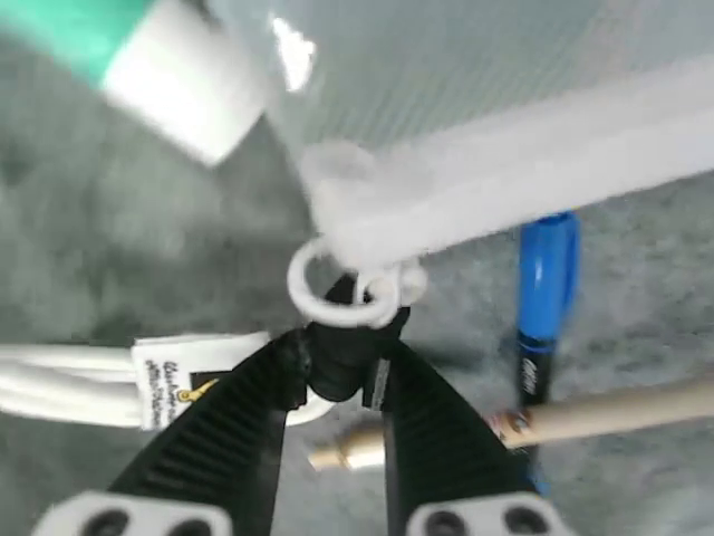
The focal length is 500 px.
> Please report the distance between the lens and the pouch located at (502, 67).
10.2 cm
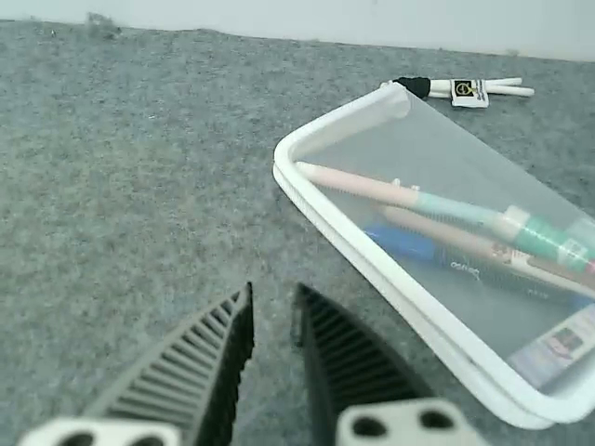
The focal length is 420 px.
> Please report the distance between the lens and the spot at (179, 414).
7.9 cm
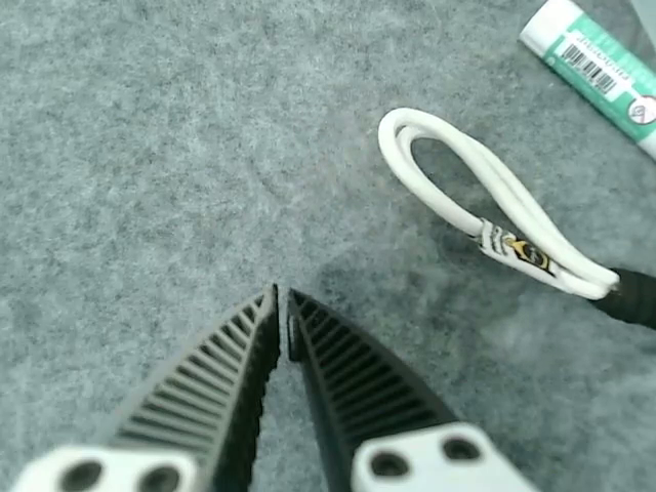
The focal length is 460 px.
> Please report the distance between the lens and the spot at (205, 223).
17.1 cm
